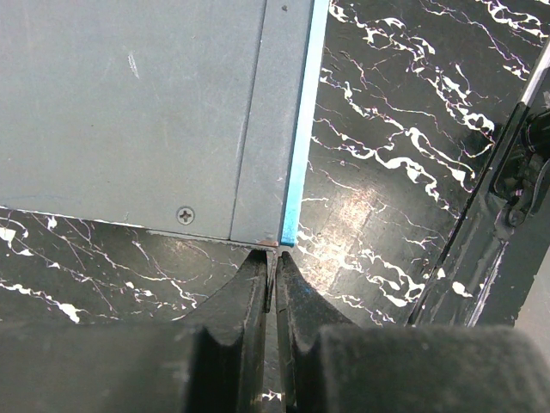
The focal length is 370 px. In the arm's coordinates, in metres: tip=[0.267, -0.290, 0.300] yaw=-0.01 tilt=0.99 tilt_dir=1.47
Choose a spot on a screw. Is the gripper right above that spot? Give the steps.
Screw: pixel (185, 214)
Spot straight below the gripper: (239, 250)
Gap right in the image ≈ -0.030 m
Gap up in the image ≈ 0.013 m
Image right, in the arm's axes = (cos(yaw), sin(yaw)) = (cos(-0.01), sin(-0.01)) = (1.000, -0.010)
Image up, in the arm's axes = (-sin(yaw), cos(yaw)) = (0.010, 1.000)
Move = gap right × image right + gap up × image up = -0.030 × (1.000, -0.010) + 0.013 × (0.010, 1.000) = (-0.030, 0.013) m
New position = tip + move = (0.267, -0.290) + (-0.030, 0.013) = (0.237, -0.277) m
Distance to move = √((-0.030)² + 0.013²) = 0.033 m
Lined up (within 0.02 m)? 0.033 ≥ 0.02, so no
